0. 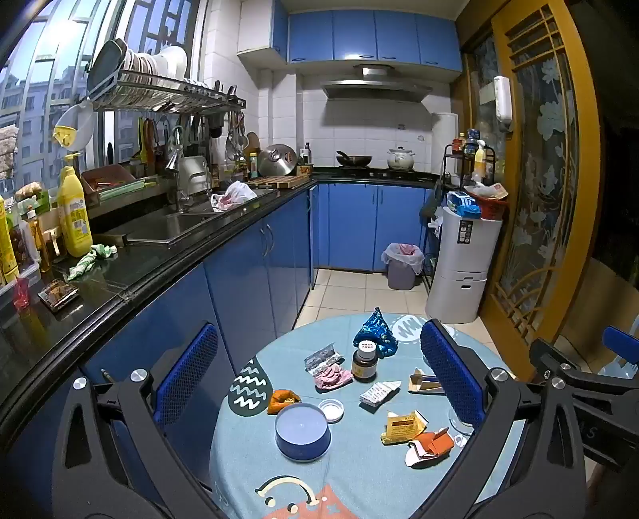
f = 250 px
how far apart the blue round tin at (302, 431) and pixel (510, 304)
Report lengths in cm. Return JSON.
{"value_cm": 135.1}
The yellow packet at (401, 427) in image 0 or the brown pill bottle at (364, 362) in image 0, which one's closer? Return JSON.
{"value": "yellow packet"}
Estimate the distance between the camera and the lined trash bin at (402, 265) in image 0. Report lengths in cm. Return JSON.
{"value_cm": 171.9}
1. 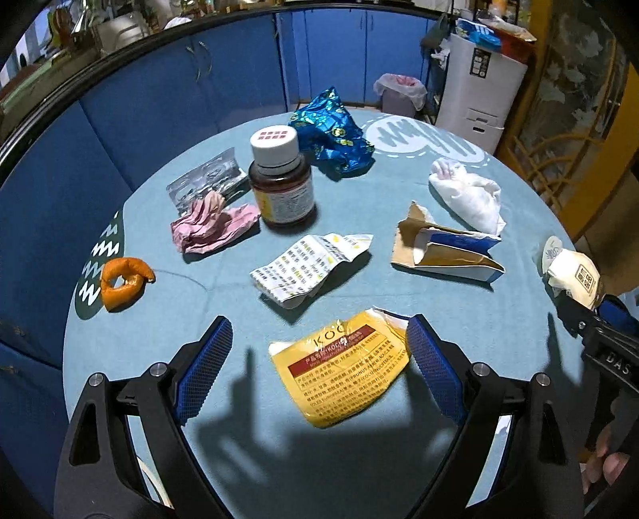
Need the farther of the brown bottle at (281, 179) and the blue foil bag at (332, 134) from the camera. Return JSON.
{"value": "blue foil bag"}
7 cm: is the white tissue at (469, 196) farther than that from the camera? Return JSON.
{"value": true}
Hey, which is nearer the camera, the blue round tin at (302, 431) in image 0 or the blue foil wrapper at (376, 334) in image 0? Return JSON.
{"value": "blue round tin"}
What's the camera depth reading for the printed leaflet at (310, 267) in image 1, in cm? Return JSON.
{"value_cm": 14.9}
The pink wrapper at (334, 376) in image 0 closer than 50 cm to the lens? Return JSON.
{"value": true}
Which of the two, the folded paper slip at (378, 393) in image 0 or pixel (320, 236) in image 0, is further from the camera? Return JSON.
{"value": "pixel (320, 236) in image 0"}
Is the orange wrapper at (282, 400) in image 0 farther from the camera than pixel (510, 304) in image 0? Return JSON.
{"value": false}
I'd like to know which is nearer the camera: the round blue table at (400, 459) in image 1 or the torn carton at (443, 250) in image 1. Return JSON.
{"value": "round blue table"}
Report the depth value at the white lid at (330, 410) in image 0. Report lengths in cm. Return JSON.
{"value_cm": 33.8}
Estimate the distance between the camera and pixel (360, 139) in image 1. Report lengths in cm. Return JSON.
{"value_cm": 21.3}
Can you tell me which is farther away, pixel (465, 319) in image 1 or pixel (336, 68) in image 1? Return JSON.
{"value": "pixel (336, 68) in image 1"}
